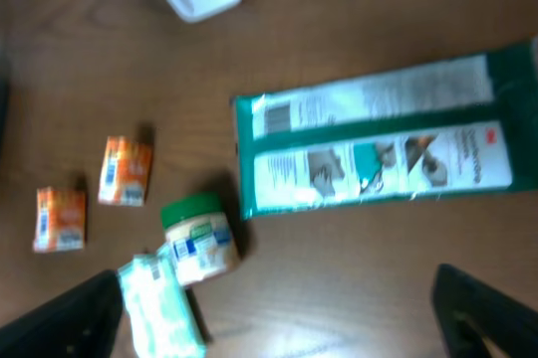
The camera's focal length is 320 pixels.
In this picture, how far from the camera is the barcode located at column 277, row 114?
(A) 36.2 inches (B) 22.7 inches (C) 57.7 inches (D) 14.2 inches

D

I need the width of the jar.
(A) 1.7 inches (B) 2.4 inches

B

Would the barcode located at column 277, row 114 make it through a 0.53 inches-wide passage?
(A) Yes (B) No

B

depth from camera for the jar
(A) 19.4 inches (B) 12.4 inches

B

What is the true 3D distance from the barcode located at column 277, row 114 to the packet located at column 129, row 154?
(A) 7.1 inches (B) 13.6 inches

A

